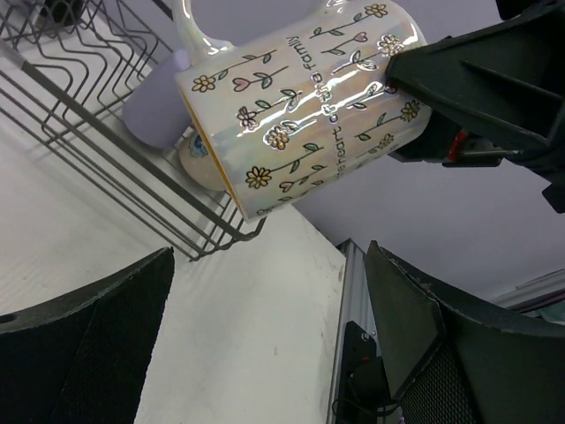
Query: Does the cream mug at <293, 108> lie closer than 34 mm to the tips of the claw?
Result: no
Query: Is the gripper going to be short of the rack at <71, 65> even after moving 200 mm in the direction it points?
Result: yes
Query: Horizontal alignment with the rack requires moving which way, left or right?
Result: left
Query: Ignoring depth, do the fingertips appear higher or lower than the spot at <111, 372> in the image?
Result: higher
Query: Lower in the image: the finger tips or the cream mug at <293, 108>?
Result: the finger tips
